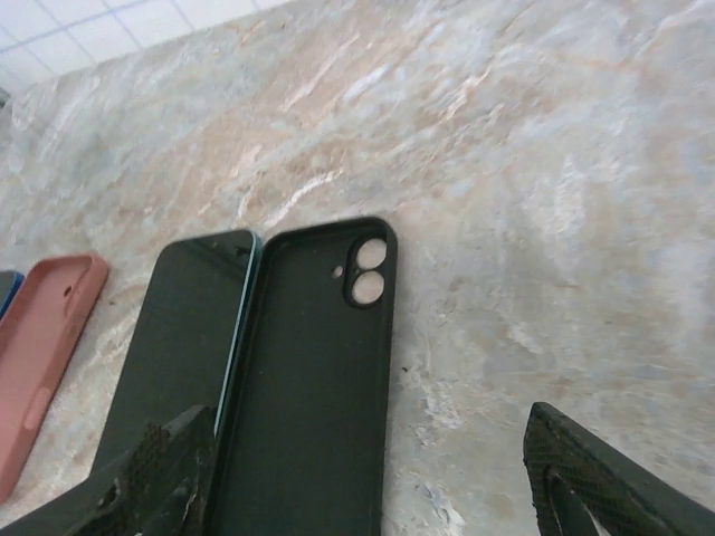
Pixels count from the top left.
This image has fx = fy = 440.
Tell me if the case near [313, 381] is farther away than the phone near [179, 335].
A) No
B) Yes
A) No

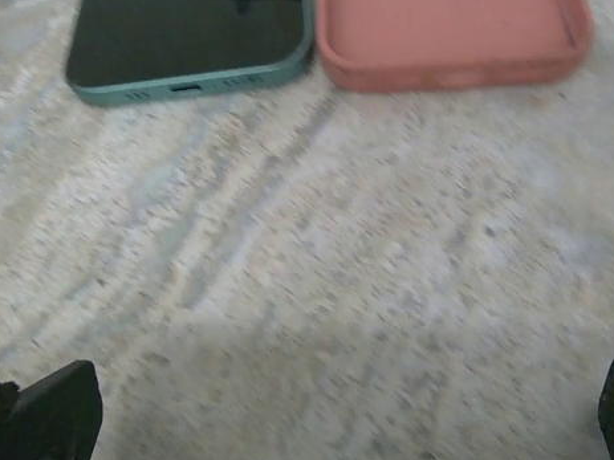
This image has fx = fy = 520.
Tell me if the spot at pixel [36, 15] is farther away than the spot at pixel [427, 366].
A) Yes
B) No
A) Yes

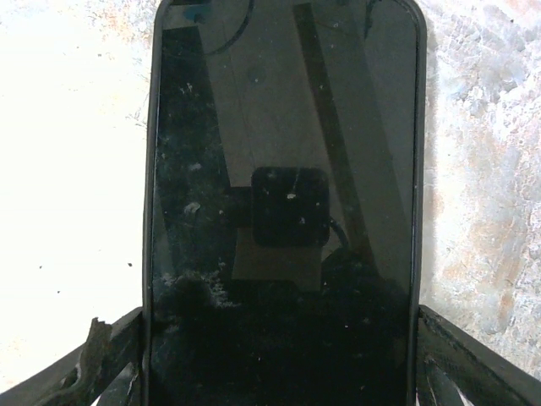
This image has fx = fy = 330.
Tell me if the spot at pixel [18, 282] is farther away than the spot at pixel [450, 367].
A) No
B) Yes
B) Yes

